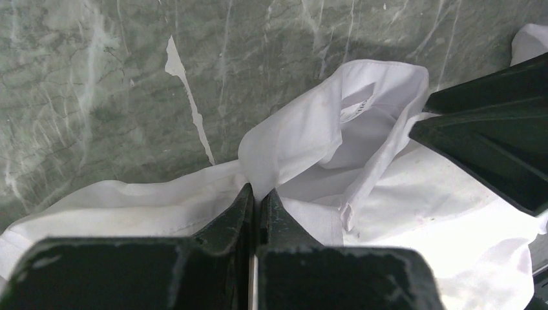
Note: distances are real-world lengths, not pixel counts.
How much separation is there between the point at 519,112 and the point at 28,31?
0.247m

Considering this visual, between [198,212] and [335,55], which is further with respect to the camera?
[335,55]

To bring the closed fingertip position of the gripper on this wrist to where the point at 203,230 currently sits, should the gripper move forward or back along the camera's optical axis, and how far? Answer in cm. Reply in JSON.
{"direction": "back", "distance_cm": 6.3}

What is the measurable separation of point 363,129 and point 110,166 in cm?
17.5

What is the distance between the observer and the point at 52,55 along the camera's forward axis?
0.141 meters

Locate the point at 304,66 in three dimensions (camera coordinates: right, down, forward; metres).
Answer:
(0.021, -0.061, 0.190)

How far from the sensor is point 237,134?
19.0 centimetres

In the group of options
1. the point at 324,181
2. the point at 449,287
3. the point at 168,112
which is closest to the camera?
the point at 168,112

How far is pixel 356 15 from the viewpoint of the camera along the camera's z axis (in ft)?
0.623

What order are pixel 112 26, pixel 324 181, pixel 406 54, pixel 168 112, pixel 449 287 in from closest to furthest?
pixel 112 26 < pixel 168 112 < pixel 324 181 < pixel 406 54 < pixel 449 287

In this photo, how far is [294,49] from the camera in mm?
184

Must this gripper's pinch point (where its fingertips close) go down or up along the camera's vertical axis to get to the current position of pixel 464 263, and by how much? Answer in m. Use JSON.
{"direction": "down", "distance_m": 0.070}

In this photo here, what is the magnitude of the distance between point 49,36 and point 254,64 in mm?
108

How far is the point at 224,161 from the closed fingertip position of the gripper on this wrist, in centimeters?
5.5

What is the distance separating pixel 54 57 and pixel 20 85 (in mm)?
22

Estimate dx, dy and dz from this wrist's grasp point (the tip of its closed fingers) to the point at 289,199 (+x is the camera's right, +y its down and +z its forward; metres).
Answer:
(0.016, 0.007, 0.011)

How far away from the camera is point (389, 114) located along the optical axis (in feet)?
0.700

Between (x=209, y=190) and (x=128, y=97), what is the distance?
72 mm

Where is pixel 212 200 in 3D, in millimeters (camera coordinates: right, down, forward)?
(-38, 28, 176)

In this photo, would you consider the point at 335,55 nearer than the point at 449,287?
Yes

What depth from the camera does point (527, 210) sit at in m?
0.150

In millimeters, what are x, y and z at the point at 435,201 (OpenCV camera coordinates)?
(125, 35, 214)

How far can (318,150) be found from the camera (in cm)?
16.2

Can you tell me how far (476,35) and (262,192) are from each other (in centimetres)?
23.6

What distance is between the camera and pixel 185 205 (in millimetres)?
174

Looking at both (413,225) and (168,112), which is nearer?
(168,112)

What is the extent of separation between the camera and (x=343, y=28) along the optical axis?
190 millimetres
